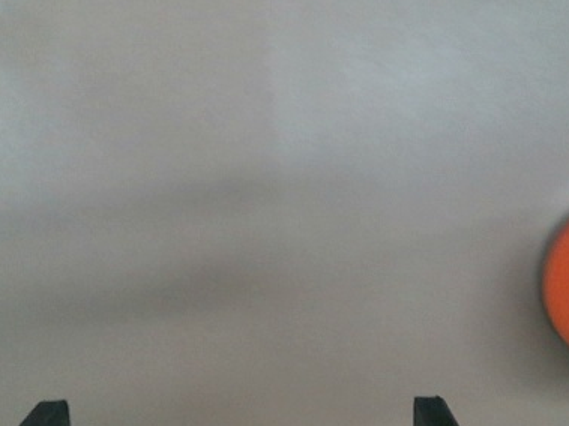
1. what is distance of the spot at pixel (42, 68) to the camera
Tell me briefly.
Roughly 0.604 metres from the viewpoint.
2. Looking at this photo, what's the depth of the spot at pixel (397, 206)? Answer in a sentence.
Its depth is about 0.602 metres.
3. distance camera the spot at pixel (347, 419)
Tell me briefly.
0.644 metres, roughly.
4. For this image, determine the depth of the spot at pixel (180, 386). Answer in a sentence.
The camera is 0.651 metres from the spot at pixel (180, 386).
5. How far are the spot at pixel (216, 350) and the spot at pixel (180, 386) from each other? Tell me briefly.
About 0.060 metres.
